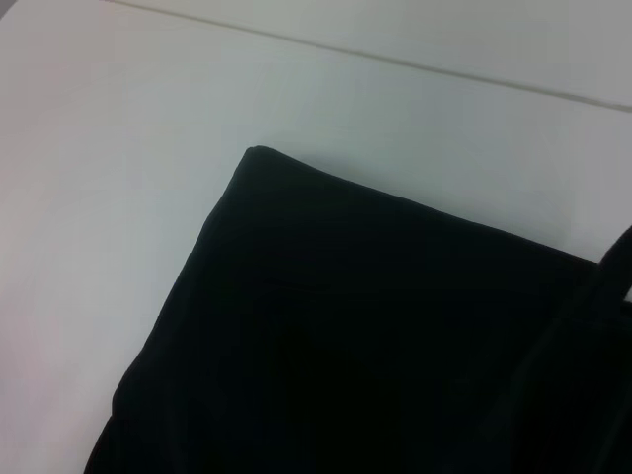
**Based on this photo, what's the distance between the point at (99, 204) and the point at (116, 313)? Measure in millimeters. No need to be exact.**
97

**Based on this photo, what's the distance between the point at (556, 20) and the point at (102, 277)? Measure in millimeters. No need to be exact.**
343

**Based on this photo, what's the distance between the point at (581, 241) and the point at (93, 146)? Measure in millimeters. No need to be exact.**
365

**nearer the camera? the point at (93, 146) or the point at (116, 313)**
point at (116, 313)

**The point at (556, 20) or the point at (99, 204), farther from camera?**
point at (99, 204)

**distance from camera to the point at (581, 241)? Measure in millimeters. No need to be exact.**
312

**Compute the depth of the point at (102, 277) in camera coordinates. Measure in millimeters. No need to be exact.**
410

